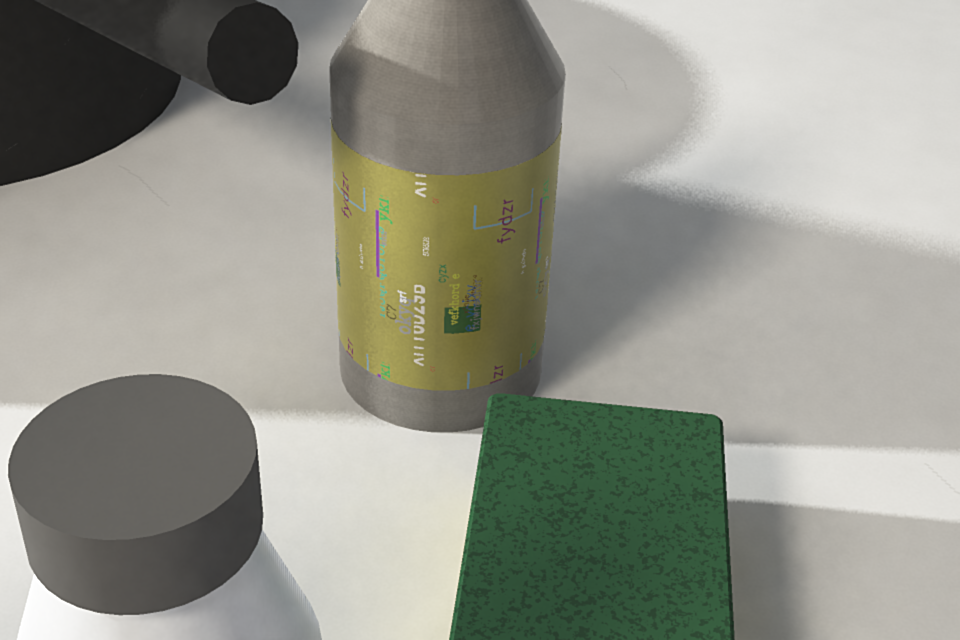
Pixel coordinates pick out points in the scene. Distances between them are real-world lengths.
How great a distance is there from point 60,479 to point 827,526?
0.229 m

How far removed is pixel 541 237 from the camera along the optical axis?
13.47 inches

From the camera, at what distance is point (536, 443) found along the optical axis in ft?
1.023

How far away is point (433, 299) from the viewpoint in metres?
0.336

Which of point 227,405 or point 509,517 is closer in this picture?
point 227,405

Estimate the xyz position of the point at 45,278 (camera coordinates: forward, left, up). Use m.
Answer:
(0.414, 0.135, 0.013)

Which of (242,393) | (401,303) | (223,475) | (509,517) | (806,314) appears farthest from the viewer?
(806,314)

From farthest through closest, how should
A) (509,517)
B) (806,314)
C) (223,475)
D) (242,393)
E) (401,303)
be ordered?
1. (806,314)
2. (242,393)
3. (401,303)
4. (509,517)
5. (223,475)

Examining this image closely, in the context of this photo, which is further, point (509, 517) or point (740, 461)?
point (740, 461)

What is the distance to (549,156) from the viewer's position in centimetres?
32.9

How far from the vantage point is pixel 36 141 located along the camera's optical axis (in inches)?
17.82

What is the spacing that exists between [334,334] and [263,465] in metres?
0.059

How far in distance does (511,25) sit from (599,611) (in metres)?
0.134

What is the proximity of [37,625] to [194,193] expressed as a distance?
0.299 m

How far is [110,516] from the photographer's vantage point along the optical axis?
156 mm

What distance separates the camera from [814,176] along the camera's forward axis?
0.480 metres

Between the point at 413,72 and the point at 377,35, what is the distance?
14 mm

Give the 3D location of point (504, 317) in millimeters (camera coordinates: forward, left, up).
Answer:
(346, -6, 1)

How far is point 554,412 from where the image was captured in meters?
0.321

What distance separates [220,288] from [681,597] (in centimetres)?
19.5

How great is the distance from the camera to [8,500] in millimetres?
337

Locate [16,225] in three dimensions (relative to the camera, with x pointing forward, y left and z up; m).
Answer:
(0.436, 0.152, 0.031)
